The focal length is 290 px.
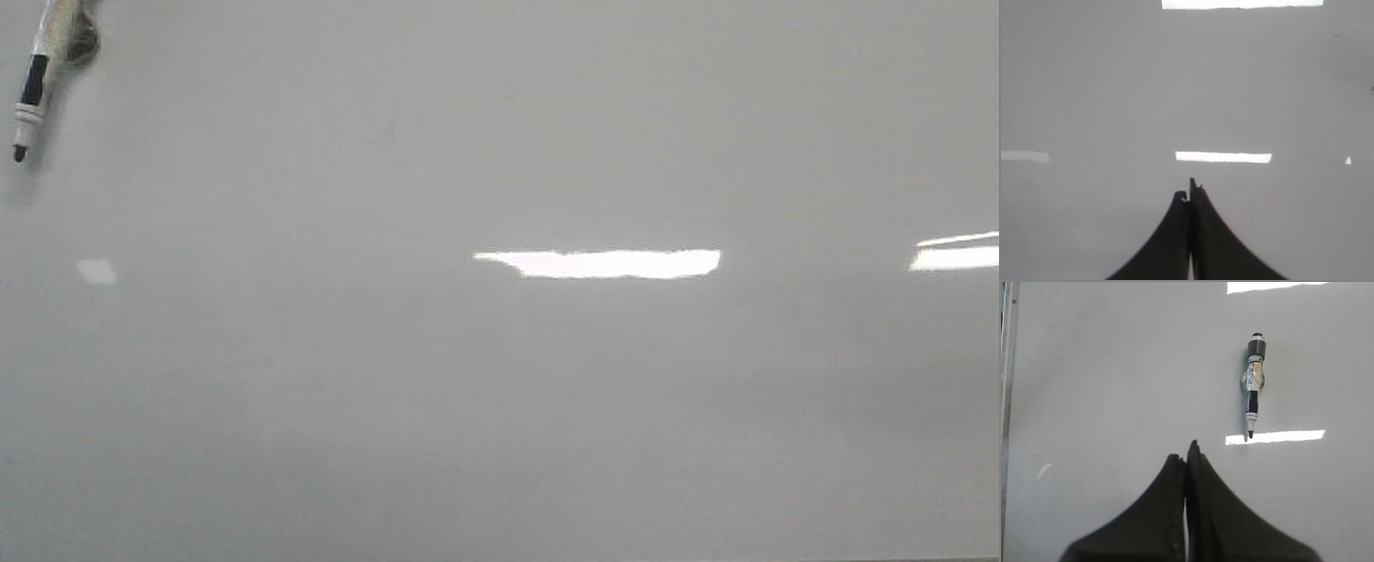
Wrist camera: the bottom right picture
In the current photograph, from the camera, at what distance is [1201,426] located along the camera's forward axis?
0.374 meters

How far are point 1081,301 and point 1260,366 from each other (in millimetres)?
279

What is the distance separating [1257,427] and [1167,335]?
0.589 ft

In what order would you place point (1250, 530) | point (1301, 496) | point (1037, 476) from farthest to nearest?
point (1037, 476)
point (1301, 496)
point (1250, 530)

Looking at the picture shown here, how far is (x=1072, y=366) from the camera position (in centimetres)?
40.7

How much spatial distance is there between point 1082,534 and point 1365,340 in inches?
17.33

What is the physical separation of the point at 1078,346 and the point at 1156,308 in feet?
0.412

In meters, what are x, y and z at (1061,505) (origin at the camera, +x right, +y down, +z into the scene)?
(-0.161, 0.123, 0.368)

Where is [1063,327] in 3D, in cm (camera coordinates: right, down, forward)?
(-18.2, -11.9, 42.1)

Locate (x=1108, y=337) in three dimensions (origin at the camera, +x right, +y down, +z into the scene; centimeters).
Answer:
(-11.4, -10.2, 41.1)

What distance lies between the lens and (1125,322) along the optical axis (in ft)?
1.358

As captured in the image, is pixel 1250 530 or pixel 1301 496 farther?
pixel 1301 496

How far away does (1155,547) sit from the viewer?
55 millimetres

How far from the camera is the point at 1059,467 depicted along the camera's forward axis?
0.378 m

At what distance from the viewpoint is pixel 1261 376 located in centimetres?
36.4

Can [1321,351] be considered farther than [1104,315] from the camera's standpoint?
No

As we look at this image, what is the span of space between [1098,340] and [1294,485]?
32.5cm

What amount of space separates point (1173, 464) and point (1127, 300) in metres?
0.367

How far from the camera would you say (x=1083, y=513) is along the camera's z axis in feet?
1.193

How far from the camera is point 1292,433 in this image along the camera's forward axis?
0.363 m

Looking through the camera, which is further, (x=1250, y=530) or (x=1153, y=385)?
(x=1153, y=385)

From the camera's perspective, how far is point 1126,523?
2.67 inches

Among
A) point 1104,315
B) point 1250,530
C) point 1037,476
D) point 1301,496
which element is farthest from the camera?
point 1104,315
